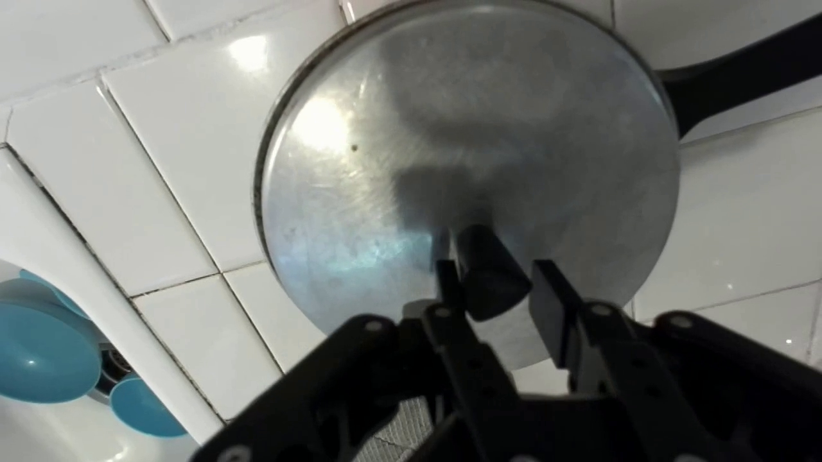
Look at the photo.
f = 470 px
Please compute the straight-line distance between the black knob at [490, 278] and the lid at [546, 154]. Use mm.
Answer: 46
The black knob: how long (mm)?
Answer: 32
